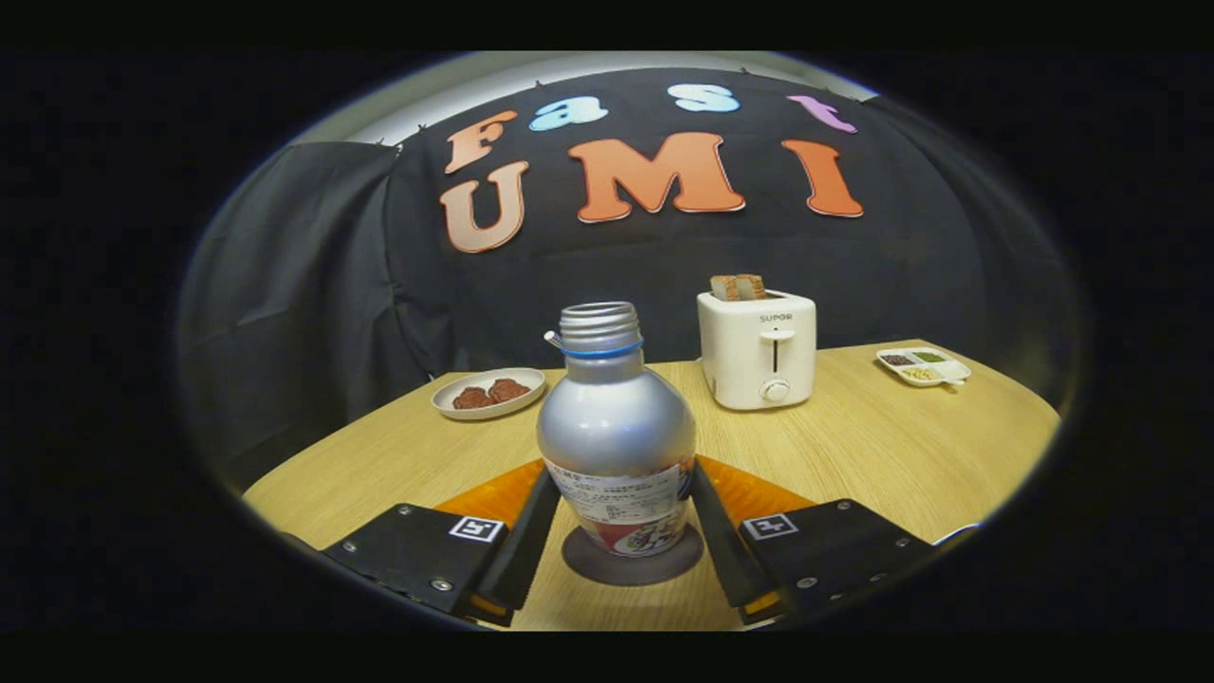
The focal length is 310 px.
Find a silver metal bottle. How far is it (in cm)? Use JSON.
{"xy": [617, 423], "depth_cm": 10.6}
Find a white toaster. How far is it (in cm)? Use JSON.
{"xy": [756, 333], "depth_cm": 31.7}
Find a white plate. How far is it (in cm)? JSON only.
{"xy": [524, 376], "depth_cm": 61.6}
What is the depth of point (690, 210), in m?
0.599
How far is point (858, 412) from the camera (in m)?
0.283
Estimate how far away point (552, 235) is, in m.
0.709
